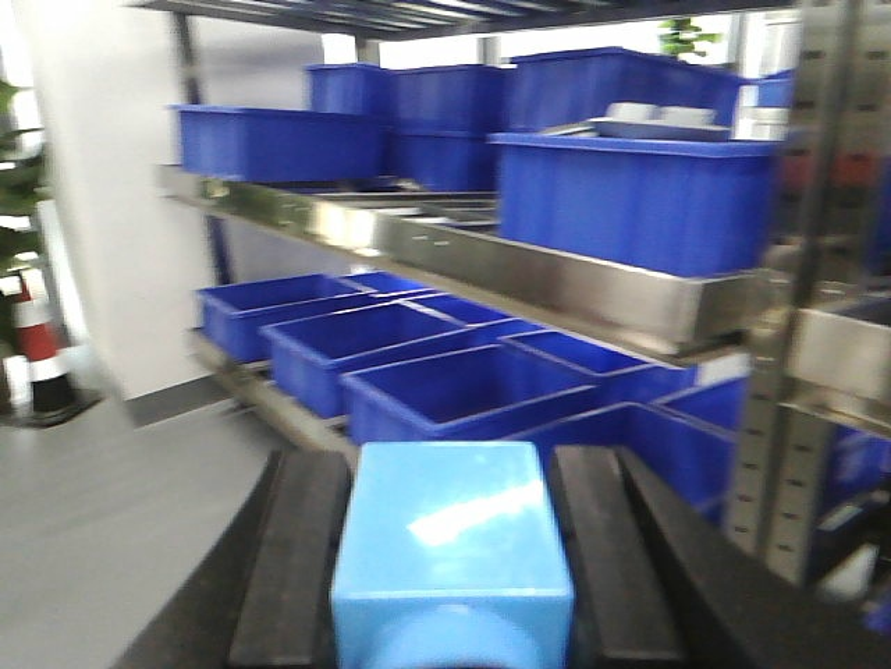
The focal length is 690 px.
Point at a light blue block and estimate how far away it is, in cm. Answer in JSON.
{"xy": [454, 552], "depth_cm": 9.2}
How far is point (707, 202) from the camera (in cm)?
77.1
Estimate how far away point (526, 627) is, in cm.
8.4
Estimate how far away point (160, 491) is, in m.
2.089
